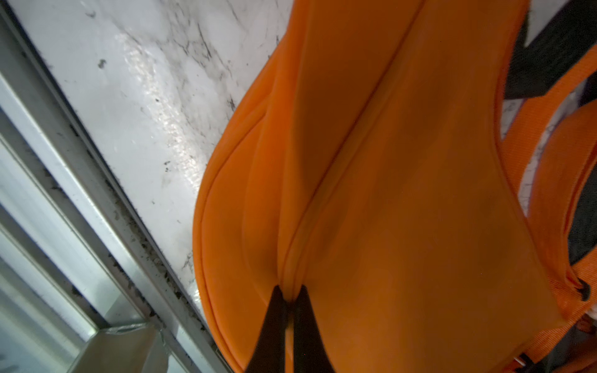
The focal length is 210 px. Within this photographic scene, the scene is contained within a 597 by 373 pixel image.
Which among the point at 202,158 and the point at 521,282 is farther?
the point at 521,282

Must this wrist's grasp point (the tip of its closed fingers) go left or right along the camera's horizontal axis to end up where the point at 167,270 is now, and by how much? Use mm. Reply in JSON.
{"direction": "left", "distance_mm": 81}

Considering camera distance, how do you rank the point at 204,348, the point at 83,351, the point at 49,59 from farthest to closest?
1. the point at 204,348
2. the point at 83,351
3. the point at 49,59

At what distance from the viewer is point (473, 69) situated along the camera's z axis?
0.366 ft

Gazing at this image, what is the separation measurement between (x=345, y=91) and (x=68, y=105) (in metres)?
0.130

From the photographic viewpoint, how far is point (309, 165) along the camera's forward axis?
9.1cm

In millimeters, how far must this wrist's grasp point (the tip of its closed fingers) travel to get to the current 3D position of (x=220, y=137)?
85

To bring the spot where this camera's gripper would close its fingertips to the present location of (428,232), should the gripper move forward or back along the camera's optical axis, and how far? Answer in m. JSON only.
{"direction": "forward", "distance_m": 0.033}

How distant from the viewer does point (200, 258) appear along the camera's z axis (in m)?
0.113

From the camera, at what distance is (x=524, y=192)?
0.533 feet

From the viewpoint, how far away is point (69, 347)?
0.136 meters

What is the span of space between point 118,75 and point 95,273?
10.8cm

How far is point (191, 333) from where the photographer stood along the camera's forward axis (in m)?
0.153

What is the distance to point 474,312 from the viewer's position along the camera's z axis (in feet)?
0.473

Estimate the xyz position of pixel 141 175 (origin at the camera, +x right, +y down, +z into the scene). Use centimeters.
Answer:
(-8.1, -0.3, 11.3)

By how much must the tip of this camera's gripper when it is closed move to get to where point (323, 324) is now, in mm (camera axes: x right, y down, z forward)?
(16, 19, 13)

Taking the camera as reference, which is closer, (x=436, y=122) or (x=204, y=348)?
(x=436, y=122)

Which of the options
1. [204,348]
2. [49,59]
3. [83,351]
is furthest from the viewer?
[204,348]

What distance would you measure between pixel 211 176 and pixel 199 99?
0.038 m

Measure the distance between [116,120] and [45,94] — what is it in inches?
1.14

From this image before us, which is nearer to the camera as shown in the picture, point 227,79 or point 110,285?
point 227,79

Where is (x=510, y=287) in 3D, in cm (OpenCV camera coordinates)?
(15.0, 6.7, 14.2)

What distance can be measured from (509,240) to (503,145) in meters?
0.062

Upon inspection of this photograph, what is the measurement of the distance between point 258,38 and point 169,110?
2.21 inches

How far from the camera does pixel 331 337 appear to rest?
0.367 ft

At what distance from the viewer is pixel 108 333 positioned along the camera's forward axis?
13.5 centimetres

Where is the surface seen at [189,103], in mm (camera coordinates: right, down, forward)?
(-52, -37, 107)
